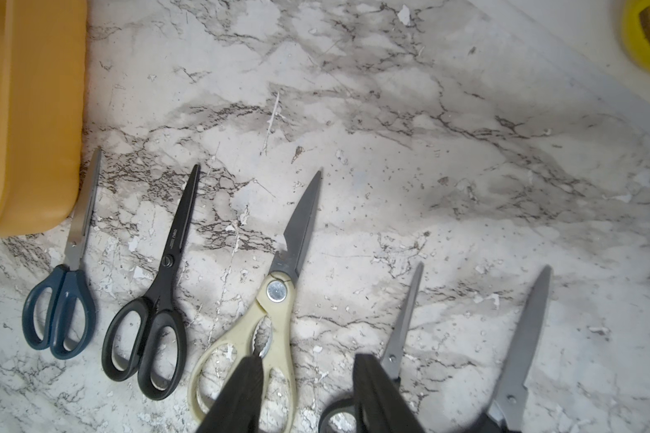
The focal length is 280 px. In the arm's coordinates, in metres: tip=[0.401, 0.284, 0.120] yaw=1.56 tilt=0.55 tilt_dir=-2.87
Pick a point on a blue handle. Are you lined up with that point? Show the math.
Blue handle: at (54, 280)
Spot straight below the gripper: (327, 301)
Gap right in the image ≈ -0.233 m
Gap up in the image ≈ 0.005 m
Image right, in the arm's axes = (cos(yaw), sin(yaw)) = (cos(1.56), sin(1.56)) = (0.011, 1.000)
Image up, in the arm's axes = (-sin(yaw), cos(yaw)) = (-1.000, 0.011)
Move = gap right × image right + gap up × image up = -0.233 × (0.011, 1.000) + 0.005 × (-1.000, 0.011) = (-0.008, -0.233) m
Target = tip + move = (0.401, 0.284) + (-0.008, -0.233) = (0.393, 0.051) m
Distance to move = √((-0.008)² + (-0.233)²) = 0.233 m
Lined up (within 0.02 m)? 0.233 ≥ 0.02, so no
